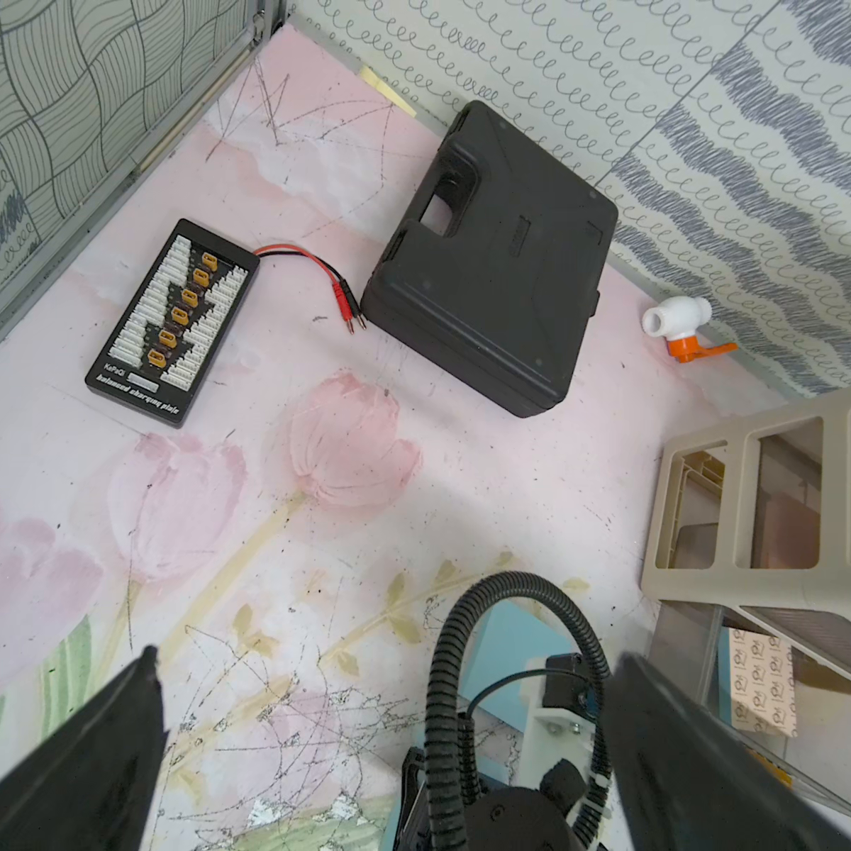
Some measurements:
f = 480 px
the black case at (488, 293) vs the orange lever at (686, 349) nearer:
the black case
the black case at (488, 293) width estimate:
7 inches
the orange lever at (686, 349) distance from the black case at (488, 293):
11 inches
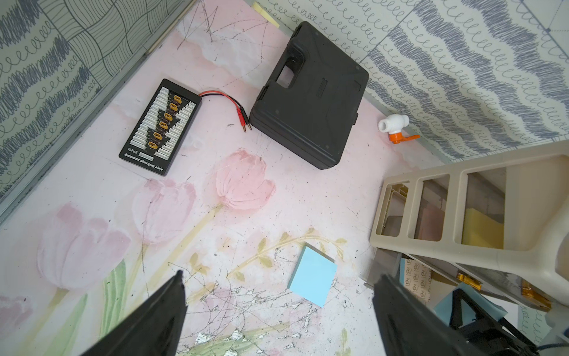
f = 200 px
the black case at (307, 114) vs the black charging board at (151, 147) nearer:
the black charging board
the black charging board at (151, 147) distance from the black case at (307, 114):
10 inches
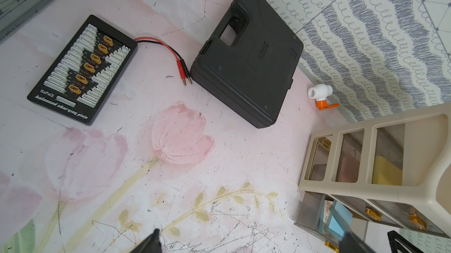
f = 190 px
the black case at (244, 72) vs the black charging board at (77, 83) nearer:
the black charging board
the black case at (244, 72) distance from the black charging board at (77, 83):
10 inches
